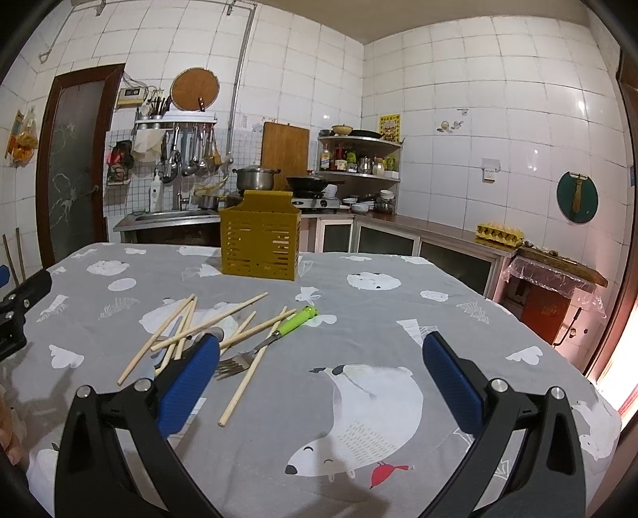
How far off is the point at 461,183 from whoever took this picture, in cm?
Along the camera's viewing axis, the point at 461,183 is 157.9 cm out.
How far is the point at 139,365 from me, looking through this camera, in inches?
The distance from the camera to the point at 139,365 is 7.6 in.
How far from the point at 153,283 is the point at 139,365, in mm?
The distance from the point at 139,365 to the point at 153,283 is 234 mm.
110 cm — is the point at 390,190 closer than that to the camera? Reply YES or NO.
NO
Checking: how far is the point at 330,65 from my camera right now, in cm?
Seen from the camera, the point at 330,65 lies at a depth of 184.5 cm.
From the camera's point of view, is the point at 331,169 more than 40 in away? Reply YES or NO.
YES
